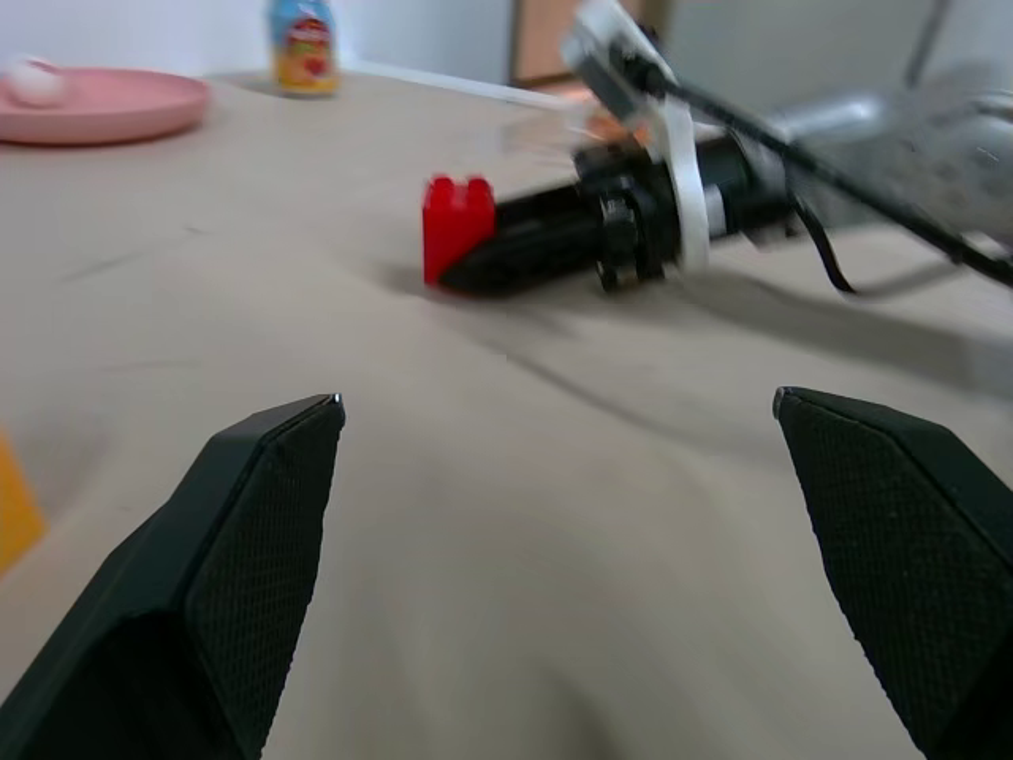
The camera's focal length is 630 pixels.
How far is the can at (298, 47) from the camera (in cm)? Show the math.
Real size ~ 6.0 cm
Edges: (273, 49), (334, 45)
Size in pixels = sqrt((334 - 273)**2 + (49 - 45)**2) = 61 px
Distance from the camera = focal length * real size / size in pixels = 630 * 6.0 / 61 = 62.0 cm
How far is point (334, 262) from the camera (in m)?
0.310
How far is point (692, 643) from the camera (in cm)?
14.5
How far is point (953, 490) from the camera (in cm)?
6.6
